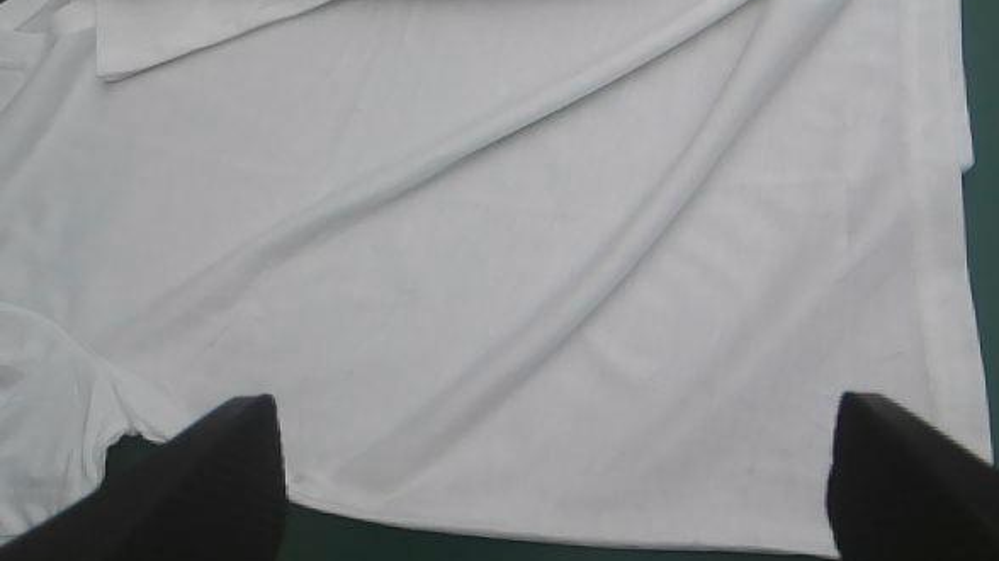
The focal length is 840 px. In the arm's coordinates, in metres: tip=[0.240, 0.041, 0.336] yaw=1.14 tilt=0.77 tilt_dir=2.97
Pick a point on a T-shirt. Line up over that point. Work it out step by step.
T-shirt: at (549, 177)
Spot straight below the gripper: (684, 528)
Offset right in the image: about -0.060 m
Offset up in the image: about 0.166 m
Image right, in the arm's axes = (cos(yaw), sin(yaw)) = (cos(1.14), sin(1.14)) = (0.418, 0.909)
Image up, in the arm's axes = (-sin(yaw), cos(yaw)) = (-0.909, 0.418)
Move = offset right * image right + offset up * image up = -0.060 * (0.418, 0.909) + 0.166 * (-0.909, 0.418) = (-0.176, 0.015) m
Target = tip + move = (0.240, 0.041) + (-0.176, 0.015) = (0.064, 0.056) m
Length of the move = sqrt((-0.176)^2 + 0.015^2) = 0.177 m
Lined up before the move (within 0.02 m)? 0.177 >= 0.02, so no
